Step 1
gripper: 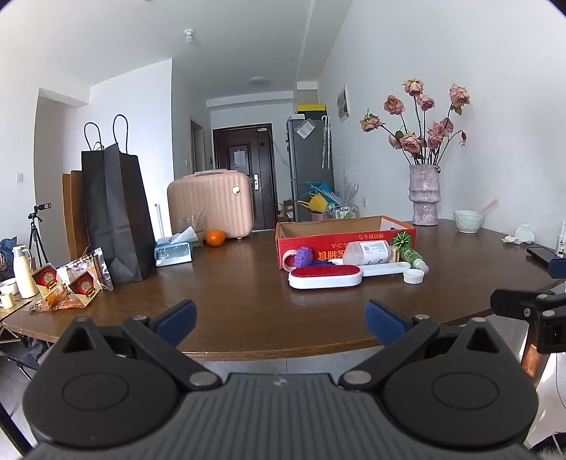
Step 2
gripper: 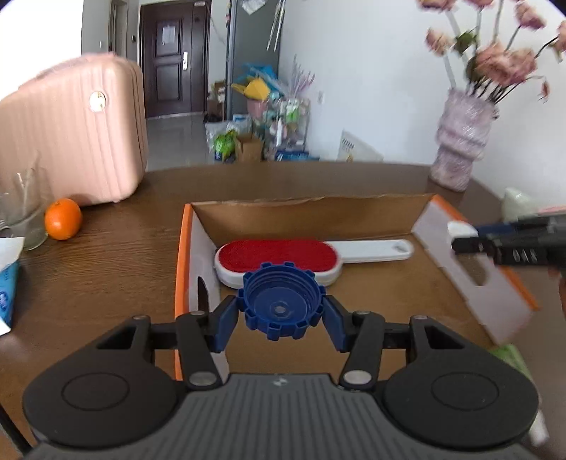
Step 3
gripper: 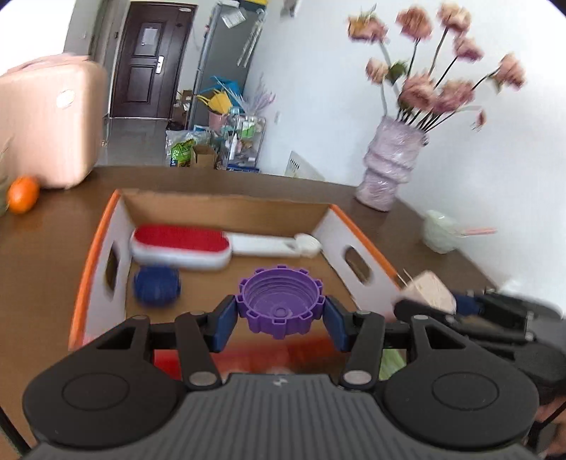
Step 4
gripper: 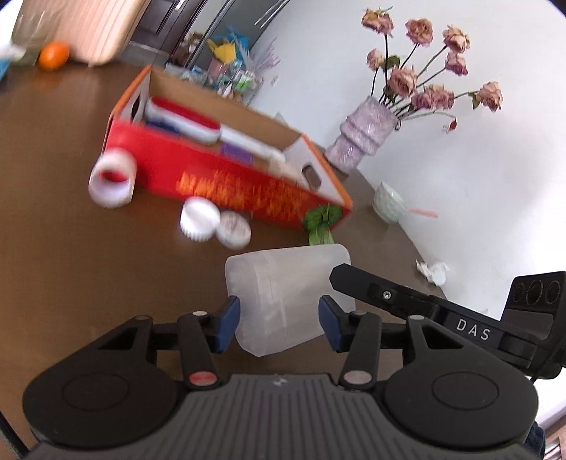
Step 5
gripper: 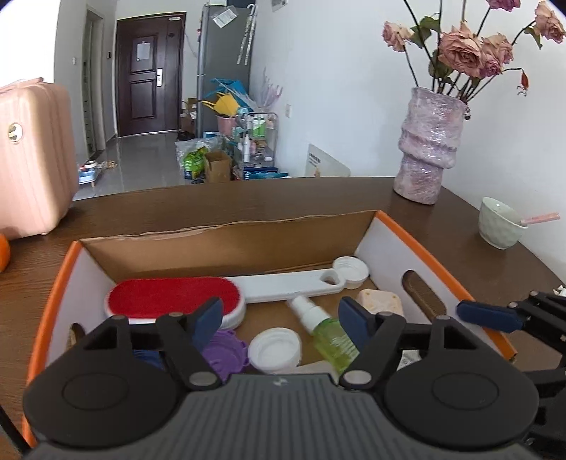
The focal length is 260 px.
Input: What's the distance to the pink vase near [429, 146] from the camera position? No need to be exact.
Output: 435 millimeters
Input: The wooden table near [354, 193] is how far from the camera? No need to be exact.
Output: 505 millimeters
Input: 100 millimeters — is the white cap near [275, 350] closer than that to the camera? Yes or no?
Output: no
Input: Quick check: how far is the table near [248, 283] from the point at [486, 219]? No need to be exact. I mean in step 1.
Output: 905 millimeters
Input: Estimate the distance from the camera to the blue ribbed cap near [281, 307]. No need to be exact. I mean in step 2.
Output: 147 millimeters
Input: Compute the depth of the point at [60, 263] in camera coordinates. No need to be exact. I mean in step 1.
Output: 2948 millimeters
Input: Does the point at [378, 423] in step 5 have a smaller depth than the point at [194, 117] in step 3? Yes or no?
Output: yes
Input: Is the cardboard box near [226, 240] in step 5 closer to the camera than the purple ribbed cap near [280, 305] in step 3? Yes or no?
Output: no
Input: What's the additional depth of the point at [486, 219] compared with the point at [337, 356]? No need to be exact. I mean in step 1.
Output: 495 millimeters
